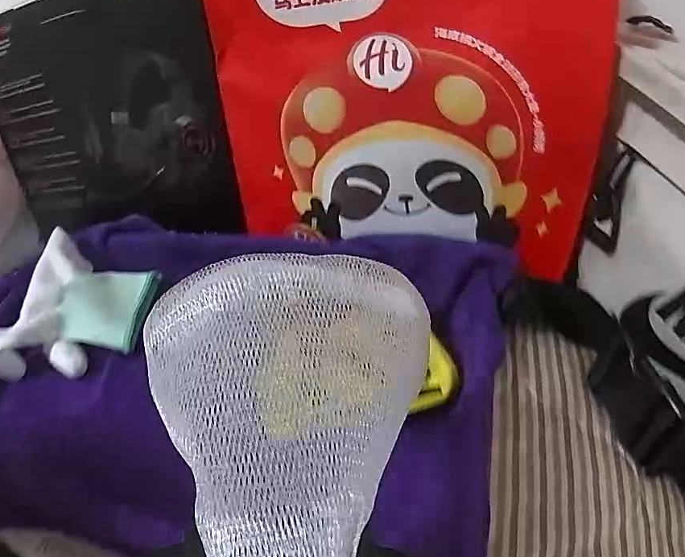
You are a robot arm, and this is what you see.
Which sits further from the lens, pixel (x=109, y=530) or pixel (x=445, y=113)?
Pixel (x=445, y=113).
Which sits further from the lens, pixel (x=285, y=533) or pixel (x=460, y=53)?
Pixel (x=460, y=53).
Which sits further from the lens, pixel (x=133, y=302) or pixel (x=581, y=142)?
Pixel (x=133, y=302).
